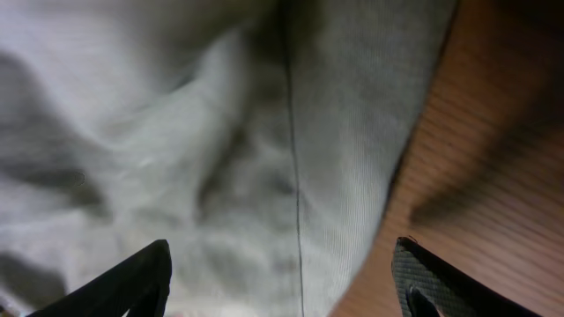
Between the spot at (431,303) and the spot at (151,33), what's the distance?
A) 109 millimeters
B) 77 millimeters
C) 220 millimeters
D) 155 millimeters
A) 109 millimeters
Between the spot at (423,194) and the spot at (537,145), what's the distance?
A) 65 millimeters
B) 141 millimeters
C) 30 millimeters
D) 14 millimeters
C) 30 millimeters
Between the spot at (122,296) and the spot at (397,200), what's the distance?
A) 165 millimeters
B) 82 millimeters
B) 82 millimeters
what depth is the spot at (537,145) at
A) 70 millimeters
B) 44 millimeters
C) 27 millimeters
A) 70 millimeters
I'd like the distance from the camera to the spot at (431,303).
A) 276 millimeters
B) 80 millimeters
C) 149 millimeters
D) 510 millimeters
B) 80 millimeters
